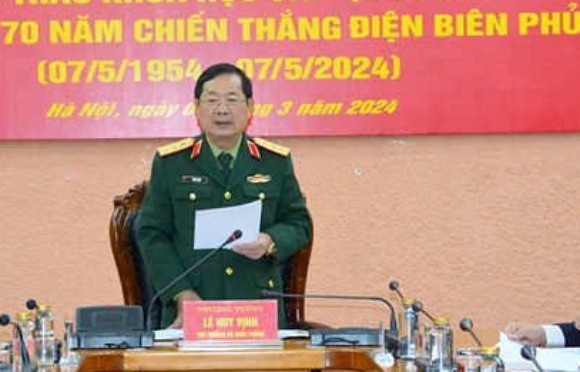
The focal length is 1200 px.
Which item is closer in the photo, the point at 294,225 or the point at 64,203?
the point at 294,225

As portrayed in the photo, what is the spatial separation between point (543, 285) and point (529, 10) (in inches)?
41.0

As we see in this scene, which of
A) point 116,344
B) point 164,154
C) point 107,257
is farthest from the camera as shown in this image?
point 107,257

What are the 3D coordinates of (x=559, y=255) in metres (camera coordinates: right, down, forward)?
(1.02, 0.27, 4.63)

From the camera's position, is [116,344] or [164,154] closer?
[116,344]

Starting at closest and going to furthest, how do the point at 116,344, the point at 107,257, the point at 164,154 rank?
the point at 116,344
the point at 164,154
the point at 107,257

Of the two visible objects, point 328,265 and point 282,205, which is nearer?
point 282,205

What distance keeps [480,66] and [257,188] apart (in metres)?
1.15

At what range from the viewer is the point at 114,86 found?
4.42m

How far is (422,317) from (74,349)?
1463 mm

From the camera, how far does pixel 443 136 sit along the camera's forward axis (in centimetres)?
456

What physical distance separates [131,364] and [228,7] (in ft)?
5.87

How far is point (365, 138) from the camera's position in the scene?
14.9ft

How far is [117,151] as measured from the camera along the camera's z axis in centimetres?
449

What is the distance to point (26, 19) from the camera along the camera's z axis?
438 centimetres

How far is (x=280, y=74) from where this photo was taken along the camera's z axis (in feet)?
14.6

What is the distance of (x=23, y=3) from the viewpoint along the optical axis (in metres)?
4.38

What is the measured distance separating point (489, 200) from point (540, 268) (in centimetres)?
33

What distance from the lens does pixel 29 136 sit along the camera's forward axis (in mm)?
4391

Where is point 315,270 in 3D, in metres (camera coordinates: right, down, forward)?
(0.10, 0.32, 4.57)

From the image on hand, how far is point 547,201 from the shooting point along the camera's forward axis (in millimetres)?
4617

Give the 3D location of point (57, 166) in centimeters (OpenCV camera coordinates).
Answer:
(-87, -8, 446)

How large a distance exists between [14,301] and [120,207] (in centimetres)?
83
